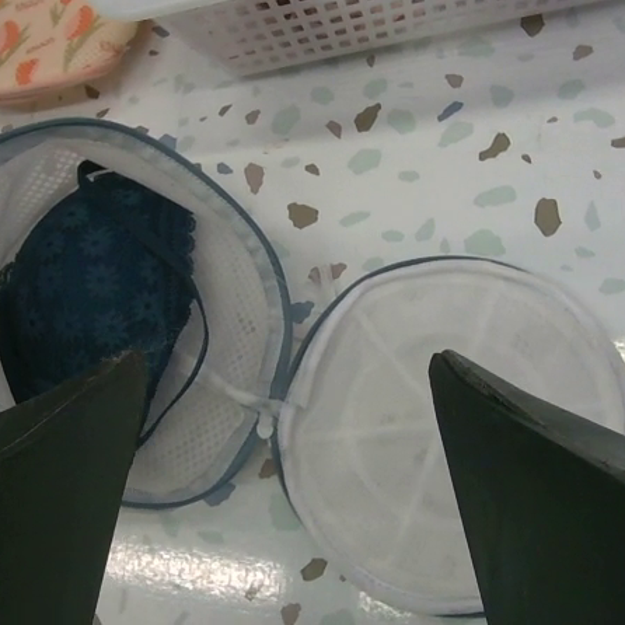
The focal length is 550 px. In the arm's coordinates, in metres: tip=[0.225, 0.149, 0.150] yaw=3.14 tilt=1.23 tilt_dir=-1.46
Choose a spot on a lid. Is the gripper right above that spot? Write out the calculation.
Lid: pixel (391, 401)
Where the gripper would land: (370, 421)
Error right in the picture ≈ 0.010 m
Error up in the picture ≈ 0.009 m
Picture right, in the arm's axes = (cos(yaw), sin(yaw)) = (cos(3.14), sin(3.14)) = (-1.000, 0.002)
Picture up, in the arm's axes = (-sin(yaw), cos(yaw)) = (-0.002, -1.000)
Move = error right × picture right + error up × picture up = 0.010 × (-1.000, 0.002) + 0.009 × (-0.002, -1.000) = (-0.010, -0.009) m
Target = tip + move = (0.225, 0.149) + (-0.010, -0.009) = (0.215, 0.140) m
Distance to move = √((-0.010)² + (-0.009)²) = 0.013 m
Lined up (within 0.02 m)? 0.013 < 0.02, so yes
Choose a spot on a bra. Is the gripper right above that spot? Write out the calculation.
Bra: pixel (97, 303)
Where the gripper would land: (370, 421)
Error right in the picture ≈ -0.106 m
Error up in the picture ≈ 0.046 m
Picture right, in the arm's axes = (cos(yaw), sin(yaw)) = (cos(3.14), sin(3.14)) = (-1.000, 0.002)
Picture up, in the arm's axes = (-sin(yaw), cos(yaw)) = (-0.002, -1.000)
Move = error right × picture right + error up × picture up = -0.106 × (-1.000, 0.002) + 0.046 × (-0.002, -1.000) = (0.106, -0.046) m
Target = tip + move = (0.225, 0.149) + (0.106, -0.046) = (0.331, 0.103) m
Distance to move = √(0.106² + (-0.046)²) = 0.116 m
Lined up (within 0.02 m)? 0.116 ≥ 0.02, so no
